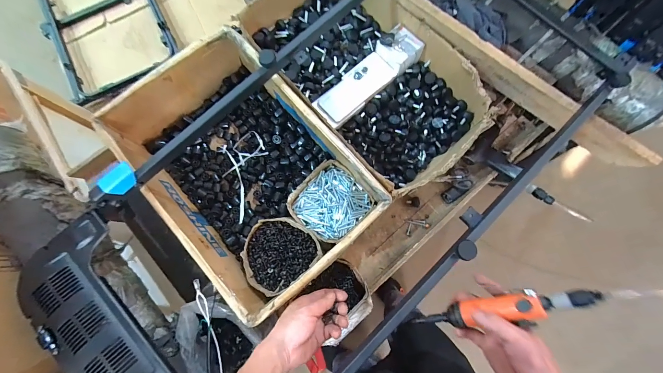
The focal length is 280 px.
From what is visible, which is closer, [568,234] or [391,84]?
[391,84]

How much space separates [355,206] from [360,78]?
0.311 m

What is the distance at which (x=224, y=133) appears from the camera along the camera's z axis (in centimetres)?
71.7

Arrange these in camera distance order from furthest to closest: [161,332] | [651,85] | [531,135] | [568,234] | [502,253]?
[502,253] > [568,234] > [531,135] > [651,85] > [161,332]

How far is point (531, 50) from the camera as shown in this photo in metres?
0.611

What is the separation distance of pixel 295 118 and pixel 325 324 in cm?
46.1

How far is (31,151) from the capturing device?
2.037 ft

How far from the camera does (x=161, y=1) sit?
4.795 ft

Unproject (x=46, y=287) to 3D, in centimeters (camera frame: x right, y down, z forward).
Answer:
(-42.9, 15.3, 42.3)

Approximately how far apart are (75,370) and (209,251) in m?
0.242

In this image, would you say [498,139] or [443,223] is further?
[498,139]

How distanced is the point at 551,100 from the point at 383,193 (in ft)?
1.381

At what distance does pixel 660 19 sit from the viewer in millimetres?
547

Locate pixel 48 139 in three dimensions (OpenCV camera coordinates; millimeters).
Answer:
(-784, -131, 777)

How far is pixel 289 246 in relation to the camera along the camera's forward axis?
61.4 cm

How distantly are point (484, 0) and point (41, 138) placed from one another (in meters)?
1.153

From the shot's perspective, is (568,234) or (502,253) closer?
(568,234)

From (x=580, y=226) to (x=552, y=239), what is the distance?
0.159 m

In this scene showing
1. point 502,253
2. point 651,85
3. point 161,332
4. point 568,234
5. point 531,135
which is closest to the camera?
point 161,332

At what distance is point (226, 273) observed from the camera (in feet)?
1.767

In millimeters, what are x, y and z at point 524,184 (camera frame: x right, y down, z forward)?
(330, -3, 481)

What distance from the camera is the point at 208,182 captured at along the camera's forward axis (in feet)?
2.243

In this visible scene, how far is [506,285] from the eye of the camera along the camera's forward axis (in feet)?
5.079
